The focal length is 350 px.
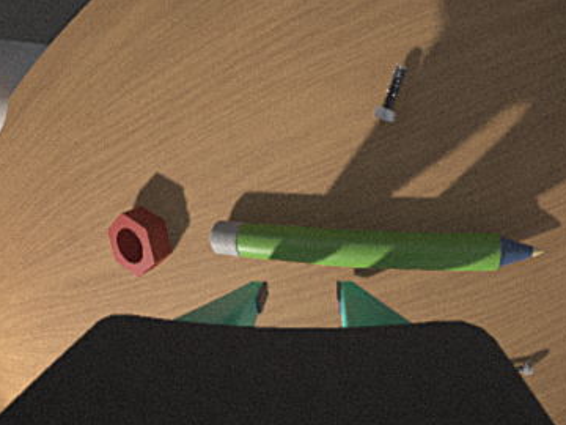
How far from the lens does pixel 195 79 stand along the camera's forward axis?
0.528ft

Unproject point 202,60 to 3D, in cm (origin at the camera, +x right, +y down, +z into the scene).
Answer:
(-4.1, -7.2, 15.7)

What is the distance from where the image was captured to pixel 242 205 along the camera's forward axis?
0.169 meters

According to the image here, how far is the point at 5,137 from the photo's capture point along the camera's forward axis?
23.9 centimetres

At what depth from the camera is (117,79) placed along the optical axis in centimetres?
17.8

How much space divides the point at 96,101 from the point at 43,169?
3.31 inches

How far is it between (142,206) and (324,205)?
0.106 metres

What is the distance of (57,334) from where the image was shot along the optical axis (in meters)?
0.278

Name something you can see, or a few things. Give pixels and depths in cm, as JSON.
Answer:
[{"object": "marker", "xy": [368, 247], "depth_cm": 13.8}, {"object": "bolt", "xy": [390, 96], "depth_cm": 12.7}, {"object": "nut", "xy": [131, 246], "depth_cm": 19.4}]

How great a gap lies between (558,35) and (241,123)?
0.491ft

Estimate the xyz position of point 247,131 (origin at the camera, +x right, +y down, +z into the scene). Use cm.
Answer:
(-1.7, -3.7, 15.8)

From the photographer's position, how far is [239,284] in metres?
0.182

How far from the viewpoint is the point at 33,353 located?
0.320m

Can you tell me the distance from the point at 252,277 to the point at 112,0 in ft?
0.592

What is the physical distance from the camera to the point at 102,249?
0.707 ft
